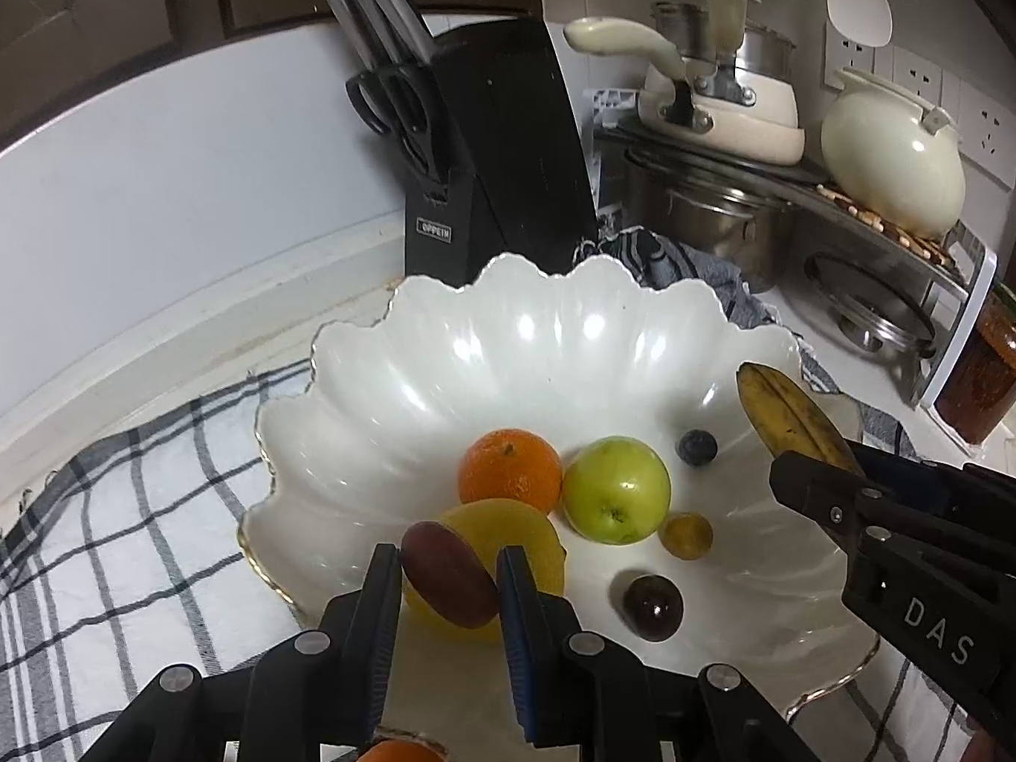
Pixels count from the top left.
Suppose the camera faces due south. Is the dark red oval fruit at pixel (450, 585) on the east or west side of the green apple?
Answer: east
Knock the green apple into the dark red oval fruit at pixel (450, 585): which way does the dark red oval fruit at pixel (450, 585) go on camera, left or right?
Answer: left
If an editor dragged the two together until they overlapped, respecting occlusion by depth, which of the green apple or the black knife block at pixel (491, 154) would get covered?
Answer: the black knife block
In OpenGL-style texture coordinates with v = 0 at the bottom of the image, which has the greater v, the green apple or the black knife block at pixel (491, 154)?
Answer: the black knife block
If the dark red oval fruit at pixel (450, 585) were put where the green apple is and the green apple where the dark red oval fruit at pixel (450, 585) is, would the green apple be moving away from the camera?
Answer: no
